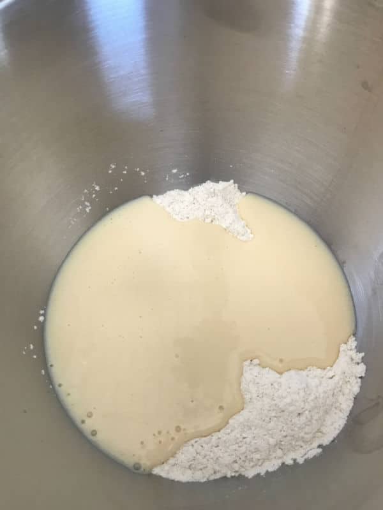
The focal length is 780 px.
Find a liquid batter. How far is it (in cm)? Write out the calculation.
Position in the image: (186, 322)
Edge pixels: (53, 378), (334, 258)
Span in the image = √((334 - 53)² + (378 - 258)²) = 306 px
Real span ≈ 15.0 cm
Distance from the camera = focal length · real span / span in the image = 780 · 15.0 / 306 = 38.2 cm
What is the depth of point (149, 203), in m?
0.415
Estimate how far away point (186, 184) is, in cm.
42.3
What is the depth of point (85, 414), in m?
0.359
